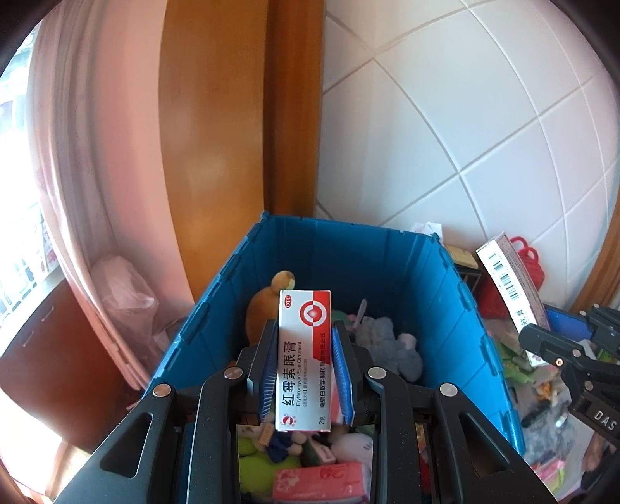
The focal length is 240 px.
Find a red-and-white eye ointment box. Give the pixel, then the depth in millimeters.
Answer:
(304, 361), 103 millimeters

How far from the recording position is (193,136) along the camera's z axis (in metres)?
0.488

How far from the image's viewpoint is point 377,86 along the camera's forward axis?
485 millimetres

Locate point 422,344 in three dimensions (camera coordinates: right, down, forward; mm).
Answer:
(240, 164, 428)

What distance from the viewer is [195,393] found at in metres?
0.069

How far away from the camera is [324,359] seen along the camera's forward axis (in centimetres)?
10.4

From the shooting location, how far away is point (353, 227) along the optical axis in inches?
20.42

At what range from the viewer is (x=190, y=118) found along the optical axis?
18.13 inches

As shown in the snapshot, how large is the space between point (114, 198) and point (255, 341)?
1.036 m

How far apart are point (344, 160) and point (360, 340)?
0.485 m

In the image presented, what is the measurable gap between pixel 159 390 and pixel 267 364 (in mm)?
42

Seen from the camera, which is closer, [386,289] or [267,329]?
[267,329]

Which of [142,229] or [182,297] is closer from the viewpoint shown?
[142,229]

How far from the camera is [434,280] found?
17.11 inches

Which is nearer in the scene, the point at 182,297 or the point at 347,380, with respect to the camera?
the point at 347,380

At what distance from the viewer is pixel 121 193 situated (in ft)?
2.618

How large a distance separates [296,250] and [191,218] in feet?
1.076

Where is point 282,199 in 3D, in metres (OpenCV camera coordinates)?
(-0.061, -0.173, 0.613)

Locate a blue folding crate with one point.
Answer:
(349, 248)
